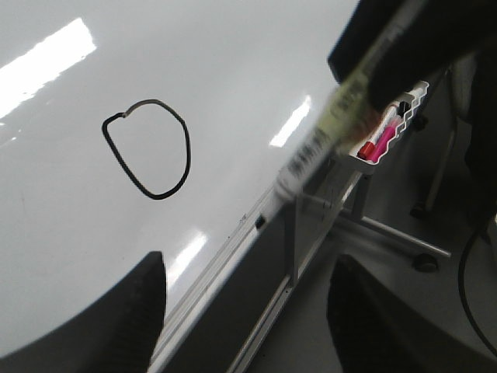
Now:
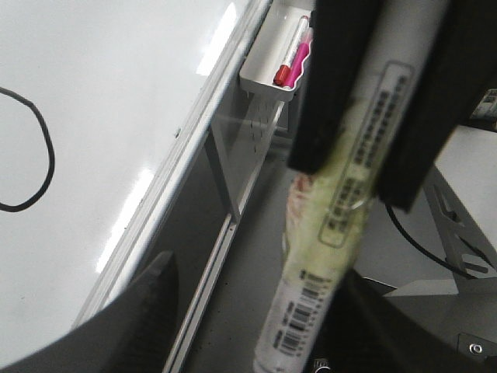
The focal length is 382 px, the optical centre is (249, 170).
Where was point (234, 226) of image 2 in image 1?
[290, 289]
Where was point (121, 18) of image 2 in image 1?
[256, 73]
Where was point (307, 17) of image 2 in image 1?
[396, 106]
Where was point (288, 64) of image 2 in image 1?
[373, 142]
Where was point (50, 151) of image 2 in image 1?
[188, 158]
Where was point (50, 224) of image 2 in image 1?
[176, 215]
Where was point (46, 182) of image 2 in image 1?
[181, 182]
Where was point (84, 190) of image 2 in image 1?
[204, 196]
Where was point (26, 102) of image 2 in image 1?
[179, 119]
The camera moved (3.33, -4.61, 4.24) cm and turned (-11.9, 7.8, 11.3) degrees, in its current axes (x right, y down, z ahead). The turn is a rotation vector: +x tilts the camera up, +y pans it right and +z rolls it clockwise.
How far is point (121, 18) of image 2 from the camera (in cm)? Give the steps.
Same point in image 1: (256, 73)
Lens distortion: small
With the camera's turn undone = (256, 73) rotated by (11.9, -7.8, -11.3) degrees = (173, -13)
Parallax in x = 173 - 121 = 52 px
Pixels from centre = 173 - 249 = -76 px
Depth = (focal length * move right - pixels from centre * move ahead) / parallax = (382 * 3.33 - (-76) * 4.24) / 52 = (1272.06 - (-322.24)) / 52 = 1594.3 / 52 = 30.7 cm
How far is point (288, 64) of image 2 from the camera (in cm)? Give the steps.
Same point in image 1: (373, 142)
Lens distortion: small
With the camera's turn undone = (373, 142) rotated by (11.9, -7.8, -11.3) degrees = (306, 43)
Parallax in y = 43 - 64 = -21 px
Pixels from centre = 43 - 170 = -127 px
Depth = (focal length * move down - pixels from centre * move ahead) / parallax = (382 * (-4.61) - (-127) * 4.24) / (-21) = (-1761.02 - (-538.48)) / (-21) = -1222.54 / (-21) = 58.2 cm
